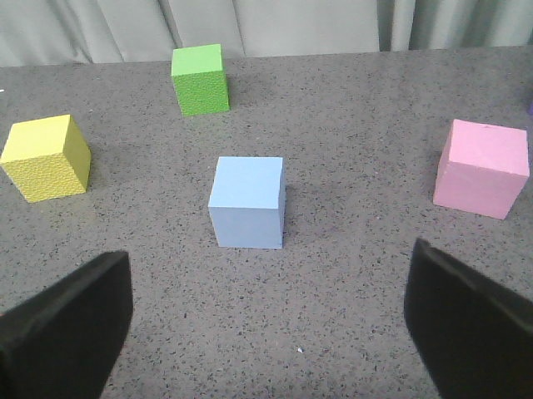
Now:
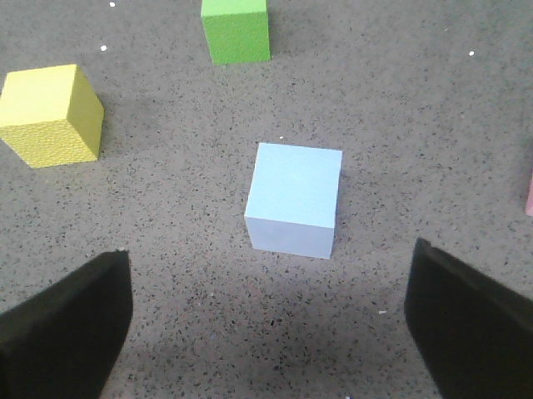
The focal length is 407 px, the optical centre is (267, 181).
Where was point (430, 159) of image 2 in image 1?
[358, 171]
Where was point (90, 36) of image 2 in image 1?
[79, 103]
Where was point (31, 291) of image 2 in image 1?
[27, 296]
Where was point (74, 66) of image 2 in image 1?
[68, 115]
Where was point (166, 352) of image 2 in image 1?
[146, 331]
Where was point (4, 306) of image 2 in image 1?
[3, 310]
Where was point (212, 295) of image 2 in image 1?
[185, 284]
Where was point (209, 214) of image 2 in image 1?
[181, 224]
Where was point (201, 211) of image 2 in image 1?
[175, 223]
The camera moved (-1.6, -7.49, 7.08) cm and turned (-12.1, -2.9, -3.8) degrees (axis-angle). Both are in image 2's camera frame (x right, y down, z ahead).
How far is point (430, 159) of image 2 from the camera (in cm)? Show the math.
In image 1: (358, 171)
Lens distortion: small
Corrected for the turn = (358, 171) rotated by (12.1, 2.9, 3.8) degrees = (386, 90)
Shift in y = 90 - 159 = -69 px
Pixels from centre = 90 - 181 = -91 px
Depth = (focal length × move down - pixels from centre × move ahead) / shift = (407 × (-7.49) - (-91) × 7.08) / (-69) = (-3048.43 - (-644.28)) / (-69) = -2404.15 / (-69) = 34.8 cm
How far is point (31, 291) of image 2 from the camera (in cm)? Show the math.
In image 1: (27, 296)
Lens distortion: small
Corrected for the turn = (27, 296) rotated by (12.1, 2.9, 3.8) degrees = (57, 191)
Shift in y = 191 - 291 = -100 px
Pixels from centre = 191 - 181 = 10 px
Depth = (focal length × move down - pixels from centre × move ahead) / shift = (407 × (-7.49) - 10 × 7.08) / (-100) = (-3048.43 - 70.8) / (-100) = -3119.23 / (-100) = 31.2 cm
